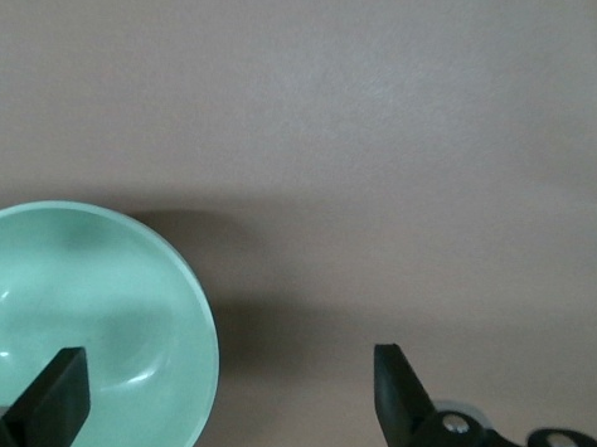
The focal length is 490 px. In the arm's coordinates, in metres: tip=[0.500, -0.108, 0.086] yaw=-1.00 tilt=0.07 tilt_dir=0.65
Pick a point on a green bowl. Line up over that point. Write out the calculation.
Green bowl: pixel (44, 277)
Spot straight below the gripper: (244, 281)
Error right in the image ≈ -0.102 m
Error up in the image ≈ 0.005 m
Image right, in the arm's axes = (cos(yaw), sin(yaw)) = (cos(-1.00), sin(-1.00)) = (0.540, -0.841)
Image up, in the arm's axes = (-sin(yaw), cos(yaw)) = (0.841, 0.540)
Move = error right · image right + error up · image up = -0.102 · (0.540, -0.841) + 0.005 · (0.841, 0.540) = (-0.051, 0.088) m
Target = tip + move = (0.500, -0.108) + (-0.051, 0.088) = (0.449, -0.020) m
Length of the move = √((-0.051)² + 0.088²) = 0.102 m
Lined up to begin with (within 0.02 m)? 0.102 ≥ 0.02, so no
